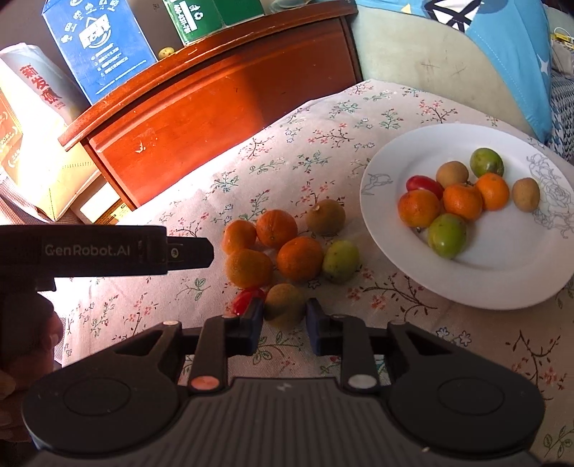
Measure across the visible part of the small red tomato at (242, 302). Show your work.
True span ≈ 2.5 cm
Endpoints: (232, 310), (261, 289)
Apparent span = √((261 - 232)² + (310 - 289)²) = 36 px
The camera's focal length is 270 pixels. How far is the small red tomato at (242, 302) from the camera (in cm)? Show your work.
Distance = focal length · true span / apparent span = 270 · 2.5 / 36 = 18.8 cm
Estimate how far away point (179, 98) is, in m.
0.310
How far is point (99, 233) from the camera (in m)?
0.079
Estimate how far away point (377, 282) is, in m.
0.169
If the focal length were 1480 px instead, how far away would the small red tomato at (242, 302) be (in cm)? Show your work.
Distance = focal length · true span / apparent span = 1480 · 2.5 / 36 = 102.8 cm
